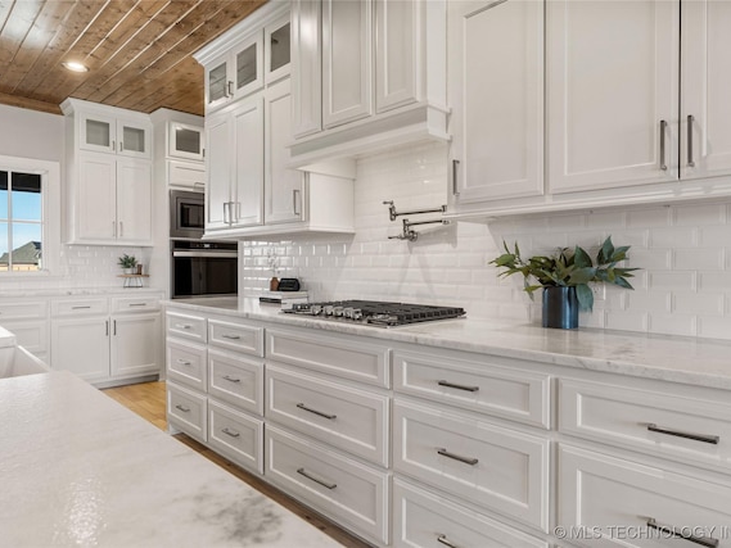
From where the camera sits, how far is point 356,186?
2969 millimetres

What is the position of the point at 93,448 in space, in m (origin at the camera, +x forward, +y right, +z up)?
(0.65, -0.36, -0.23)

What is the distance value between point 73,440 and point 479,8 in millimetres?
2011

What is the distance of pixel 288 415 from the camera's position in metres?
2.34

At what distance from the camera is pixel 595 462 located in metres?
1.29

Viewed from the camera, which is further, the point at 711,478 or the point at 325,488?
the point at 325,488

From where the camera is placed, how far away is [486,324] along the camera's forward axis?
207 centimetres

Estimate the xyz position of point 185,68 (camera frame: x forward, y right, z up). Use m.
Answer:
(3.97, -1.47, 1.68)

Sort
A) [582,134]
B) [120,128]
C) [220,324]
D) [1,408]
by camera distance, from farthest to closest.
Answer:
1. [120,128]
2. [220,324]
3. [582,134]
4. [1,408]

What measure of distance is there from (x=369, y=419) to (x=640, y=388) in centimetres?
103

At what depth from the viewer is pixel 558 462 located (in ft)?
4.48

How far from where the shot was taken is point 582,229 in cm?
196

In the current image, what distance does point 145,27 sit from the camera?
10.7ft

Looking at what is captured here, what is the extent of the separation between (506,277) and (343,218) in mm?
1118

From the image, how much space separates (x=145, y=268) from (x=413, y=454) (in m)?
4.58

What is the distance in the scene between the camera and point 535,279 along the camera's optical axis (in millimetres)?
2133

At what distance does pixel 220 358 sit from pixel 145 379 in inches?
110

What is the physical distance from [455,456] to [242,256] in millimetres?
2754

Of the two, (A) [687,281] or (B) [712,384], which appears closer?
(B) [712,384]

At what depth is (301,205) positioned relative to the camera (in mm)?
2805

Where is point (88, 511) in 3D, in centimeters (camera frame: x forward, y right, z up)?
(49, -28, -24)

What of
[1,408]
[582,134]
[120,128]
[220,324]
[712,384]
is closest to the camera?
[1,408]

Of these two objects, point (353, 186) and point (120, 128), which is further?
point (120, 128)
